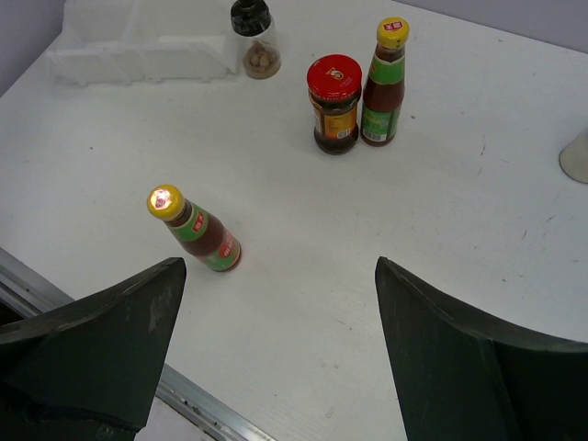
[request] Should the hand be moved left or right to match up with the red-lidded jar at <333, 77>?
[reply] right
[request] need to line the fingers up with the yellow-capped bottle at <198, 231>, which way, left or right?
[reply] left
[request] how much further forward from the gripper tips to the yellow-capped bottle at <198, 231>
[reply] 15.3 centimeters
